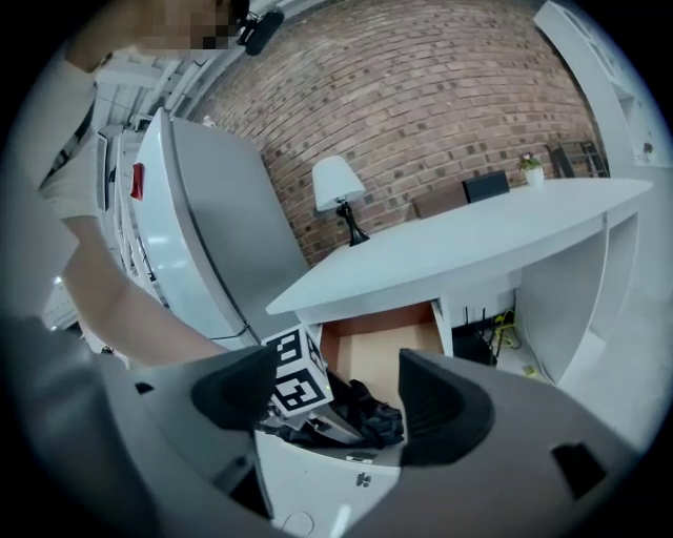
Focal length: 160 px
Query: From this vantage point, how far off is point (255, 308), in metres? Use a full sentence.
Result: Point (255, 308) is at a depth of 0.473 m.
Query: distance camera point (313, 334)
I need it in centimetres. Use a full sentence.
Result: Point (313, 334) has a depth from the camera of 38.5 cm.
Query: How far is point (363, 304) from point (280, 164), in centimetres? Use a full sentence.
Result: Point (280, 164) lies at a distance from point (363, 304) of about 88.5 cm.
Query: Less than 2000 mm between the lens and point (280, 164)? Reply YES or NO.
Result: YES
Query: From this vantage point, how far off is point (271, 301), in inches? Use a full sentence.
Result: Seen from the camera, point (271, 301) lies at a depth of 21.7 in.
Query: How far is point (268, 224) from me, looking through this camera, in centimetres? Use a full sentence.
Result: The range from the camera to point (268, 224) is 65.6 cm.
